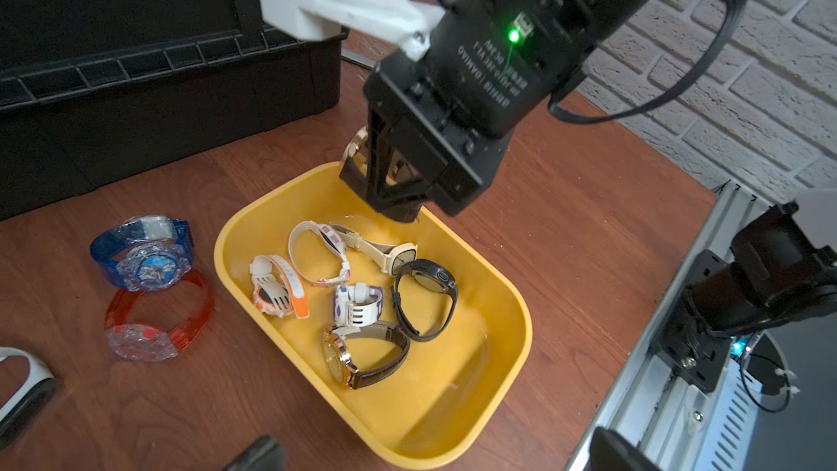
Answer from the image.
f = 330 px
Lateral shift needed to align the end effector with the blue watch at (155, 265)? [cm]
left: 22.0 cm
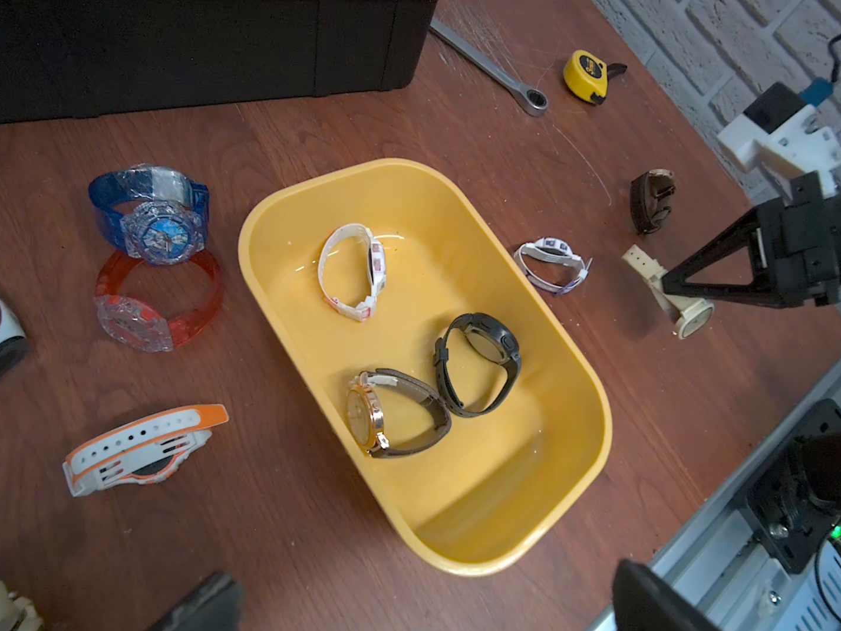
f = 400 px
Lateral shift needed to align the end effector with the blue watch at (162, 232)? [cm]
left: 16.2 cm
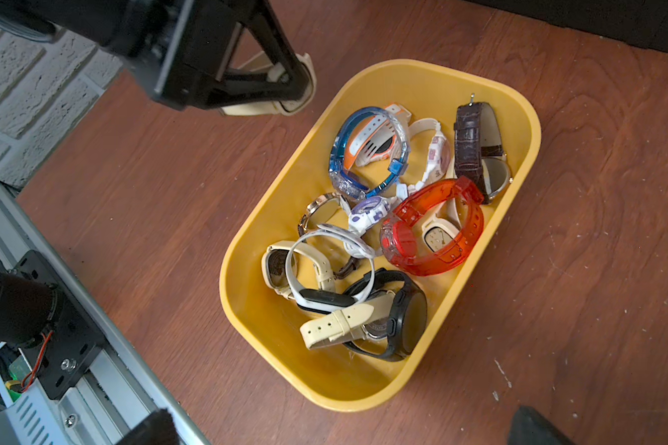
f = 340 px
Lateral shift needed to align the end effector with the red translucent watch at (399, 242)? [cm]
right: 3.7 cm
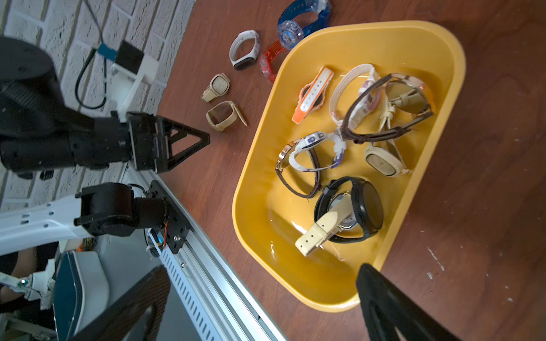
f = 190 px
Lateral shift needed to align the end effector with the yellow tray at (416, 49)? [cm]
right: 12.9 cm
